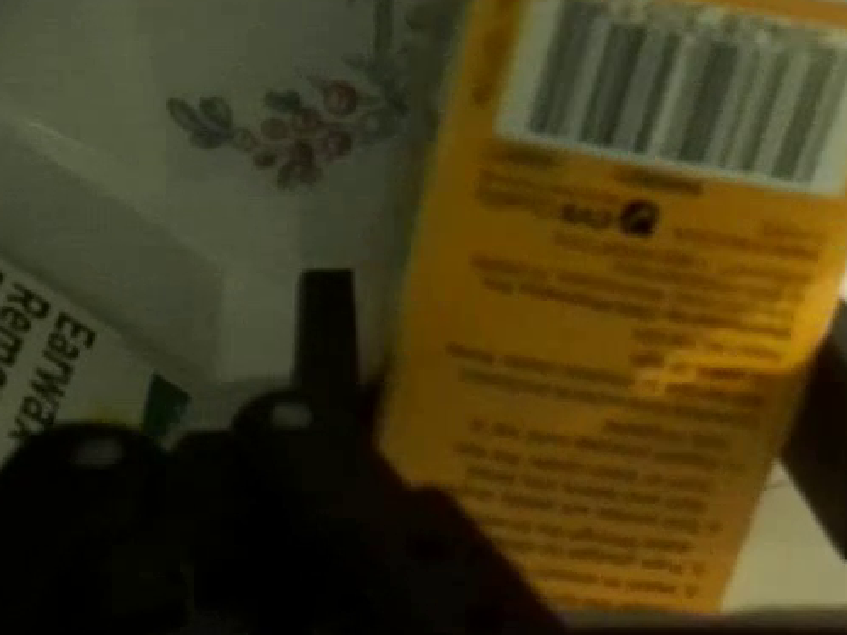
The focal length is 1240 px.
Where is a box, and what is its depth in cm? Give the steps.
Position in the image: (654, 279)
Opposite edges: (415, 220), (835, 311)
Span in the image = sqrt((835 - 415)^2 + (311 - 220)^2) = 430 px
Actual span ≈ 4.8 cm
Depth = focal length * actual span / span in the image = 1240 * 4.8 / 430 = 13.8 cm
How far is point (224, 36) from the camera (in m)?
0.174
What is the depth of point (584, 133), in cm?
13.0
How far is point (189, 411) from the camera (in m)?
0.186
